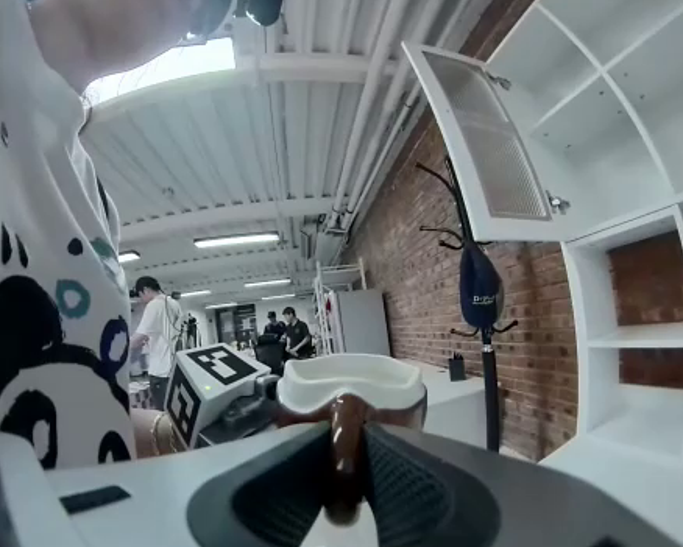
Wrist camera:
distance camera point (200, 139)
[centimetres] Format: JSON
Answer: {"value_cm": 194.8}
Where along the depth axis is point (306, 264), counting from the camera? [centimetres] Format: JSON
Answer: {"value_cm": 444.3}
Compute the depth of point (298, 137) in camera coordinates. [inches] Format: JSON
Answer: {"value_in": 87.6}
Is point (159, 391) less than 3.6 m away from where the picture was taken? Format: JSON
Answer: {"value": true}
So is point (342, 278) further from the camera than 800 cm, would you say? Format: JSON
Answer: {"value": false}
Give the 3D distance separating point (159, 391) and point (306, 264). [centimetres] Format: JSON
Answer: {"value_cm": 322.3}
